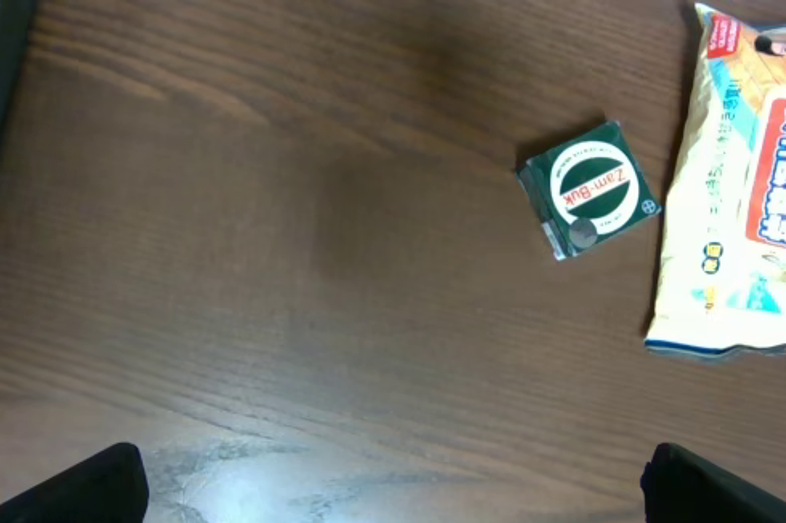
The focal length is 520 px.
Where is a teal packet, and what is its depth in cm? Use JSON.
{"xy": [584, 183], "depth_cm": 30.4}
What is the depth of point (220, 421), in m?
0.295
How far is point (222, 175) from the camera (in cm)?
30.3
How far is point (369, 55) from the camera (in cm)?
31.8
